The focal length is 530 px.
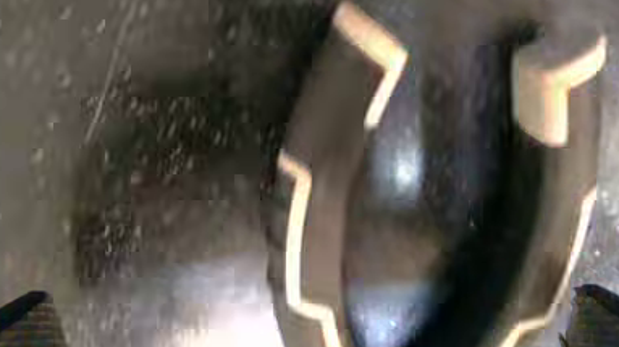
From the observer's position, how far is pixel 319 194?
8.6cm

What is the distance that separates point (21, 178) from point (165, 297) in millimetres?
36

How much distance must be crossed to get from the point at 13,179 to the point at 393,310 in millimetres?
79

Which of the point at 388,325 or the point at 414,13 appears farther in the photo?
the point at 388,325

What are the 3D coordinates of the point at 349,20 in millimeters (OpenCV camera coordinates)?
(6, -24, 79)

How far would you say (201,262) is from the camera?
4.14 inches

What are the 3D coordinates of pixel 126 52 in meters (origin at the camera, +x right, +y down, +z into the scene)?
(-0.031, -0.021, 0.088)

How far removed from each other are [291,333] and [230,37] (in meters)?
0.055

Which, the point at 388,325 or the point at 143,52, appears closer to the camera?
the point at 143,52

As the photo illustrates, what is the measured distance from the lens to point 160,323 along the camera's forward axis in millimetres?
110

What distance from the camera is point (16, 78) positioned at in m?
0.088

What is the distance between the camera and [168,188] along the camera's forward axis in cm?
9.9

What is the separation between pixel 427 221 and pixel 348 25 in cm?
4.6

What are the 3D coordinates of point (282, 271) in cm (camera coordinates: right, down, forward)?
(-0.5, 1.7, 9.4)

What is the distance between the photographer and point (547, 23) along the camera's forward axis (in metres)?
0.093

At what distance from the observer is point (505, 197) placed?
4.04 inches

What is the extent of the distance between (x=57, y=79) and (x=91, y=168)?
1.7 centimetres

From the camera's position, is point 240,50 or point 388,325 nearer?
point 240,50

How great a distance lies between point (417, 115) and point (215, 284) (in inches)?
2.06

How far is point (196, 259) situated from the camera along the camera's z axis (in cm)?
10.5

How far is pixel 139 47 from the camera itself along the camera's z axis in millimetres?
88
